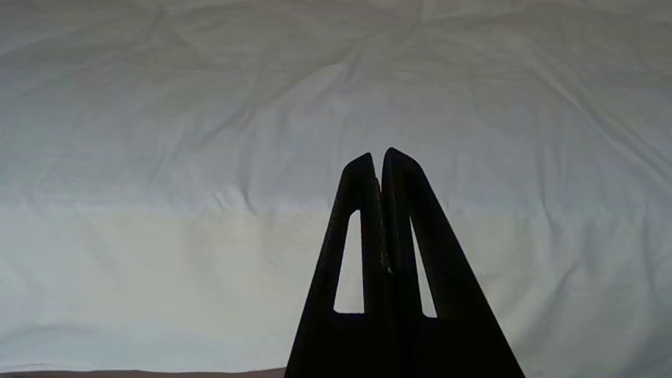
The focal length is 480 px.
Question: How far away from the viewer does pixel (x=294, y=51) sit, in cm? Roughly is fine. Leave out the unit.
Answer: 49

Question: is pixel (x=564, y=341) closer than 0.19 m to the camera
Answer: no

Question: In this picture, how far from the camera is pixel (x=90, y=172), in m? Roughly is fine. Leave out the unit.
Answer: 0.40

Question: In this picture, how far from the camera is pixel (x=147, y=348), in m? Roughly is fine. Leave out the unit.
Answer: 0.51

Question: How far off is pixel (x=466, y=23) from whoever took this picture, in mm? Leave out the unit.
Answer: 524

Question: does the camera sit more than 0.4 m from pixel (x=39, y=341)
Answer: yes

